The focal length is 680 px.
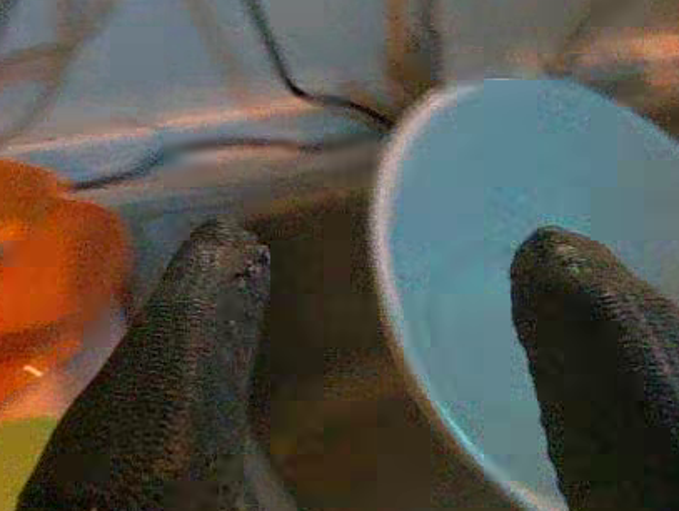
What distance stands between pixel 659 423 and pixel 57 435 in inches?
2.26

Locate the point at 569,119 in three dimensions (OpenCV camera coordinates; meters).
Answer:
(0.088, -0.052, 0.258)

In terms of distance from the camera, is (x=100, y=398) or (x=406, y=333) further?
(x=406, y=333)

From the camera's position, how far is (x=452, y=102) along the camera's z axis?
23.4 centimetres

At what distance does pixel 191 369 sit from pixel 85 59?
0.440 metres

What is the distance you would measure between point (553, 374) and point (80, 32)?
437mm

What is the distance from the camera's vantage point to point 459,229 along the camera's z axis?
0.239m

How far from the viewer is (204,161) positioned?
503 mm

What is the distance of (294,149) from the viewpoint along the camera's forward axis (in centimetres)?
52.4

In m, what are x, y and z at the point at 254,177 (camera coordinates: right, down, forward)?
(-0.061, -0.055, 0.483)

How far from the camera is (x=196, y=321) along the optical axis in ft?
0.242

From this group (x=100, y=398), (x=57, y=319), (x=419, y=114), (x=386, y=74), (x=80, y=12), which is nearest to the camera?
(x=100, y=398)

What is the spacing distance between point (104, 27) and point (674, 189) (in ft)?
1.199

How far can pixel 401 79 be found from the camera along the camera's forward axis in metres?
0.534

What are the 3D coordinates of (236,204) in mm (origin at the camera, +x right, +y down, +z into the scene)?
(-68, -33, 446)

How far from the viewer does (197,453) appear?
0.217ft

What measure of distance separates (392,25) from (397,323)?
0.400 metres

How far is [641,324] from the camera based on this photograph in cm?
7.3

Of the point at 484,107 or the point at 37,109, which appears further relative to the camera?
the point at 37,109

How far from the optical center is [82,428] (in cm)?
6.5

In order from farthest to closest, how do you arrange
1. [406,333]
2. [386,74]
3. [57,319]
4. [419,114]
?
[386,74]
[57,319]
[419,114]
[406,333]

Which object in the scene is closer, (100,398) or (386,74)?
(100,398)

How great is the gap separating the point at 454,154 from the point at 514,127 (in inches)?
1.23
